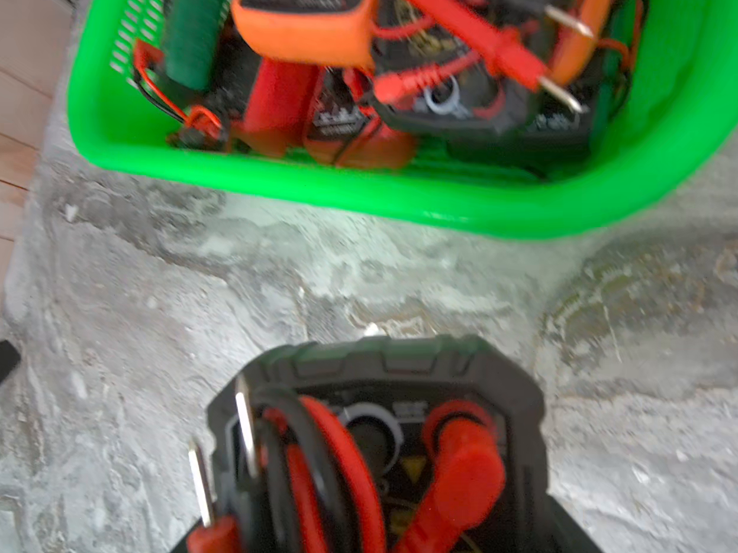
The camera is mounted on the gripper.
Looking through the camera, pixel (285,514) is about 61 mm away.
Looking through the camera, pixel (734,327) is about 174 mm away.
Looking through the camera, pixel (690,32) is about 134 mm away.
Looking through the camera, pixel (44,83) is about 556 mm away.
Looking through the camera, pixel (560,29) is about 151 mm away.
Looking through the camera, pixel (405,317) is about 250 mm away.
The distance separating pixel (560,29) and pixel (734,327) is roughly 148 mm.
